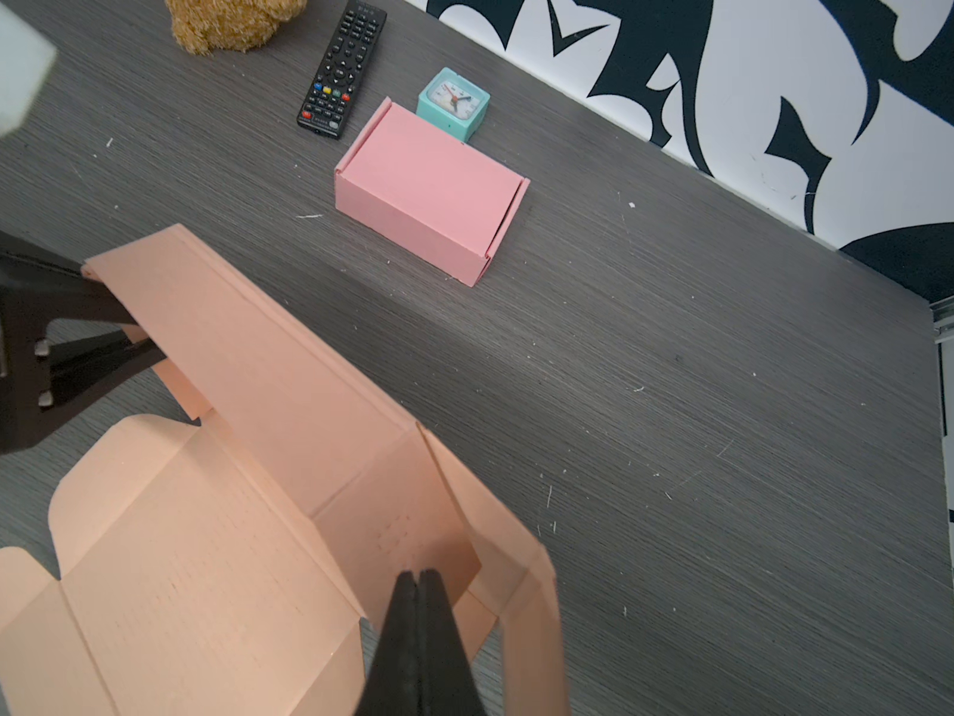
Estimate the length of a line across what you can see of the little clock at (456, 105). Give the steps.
Actual size ≈ 6.7 cm
Opposite edges: (425, 87), (481, 120)
Size in pixels = √((481 − 425)² + (120 − 87)²) = 65 px
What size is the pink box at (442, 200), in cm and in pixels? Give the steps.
Actual size ≈ 15.4 cm
Opposite edges: (350, 146), (504, 236)
Size in pixels = √((504 − 350)² + (236 − 146)²) = 178 px
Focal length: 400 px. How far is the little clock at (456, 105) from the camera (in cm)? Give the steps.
Depth = focal length × actual size ÷ size in pixels = 400 × 6.7 ÷ 65 = 41.2 cm
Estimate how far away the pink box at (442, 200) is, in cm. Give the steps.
Depth = focal length × actual size ÷ size in pixels = 400 × 15.4 ÷ 178 = 34.6 cm
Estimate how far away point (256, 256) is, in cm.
34.9
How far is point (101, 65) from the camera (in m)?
0.388
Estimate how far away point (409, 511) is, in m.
0.106
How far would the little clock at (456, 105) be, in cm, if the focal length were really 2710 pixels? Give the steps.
Depth = focal length × actual size ÷ size in pixels = 2710 × 6.7 ÷ 65 = 279.3 cm
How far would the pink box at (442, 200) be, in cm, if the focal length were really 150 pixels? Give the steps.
Depth = focal length × actual size ÷ size in pixels = 150 × 15.4 ÷ 178 = 13.0 cm
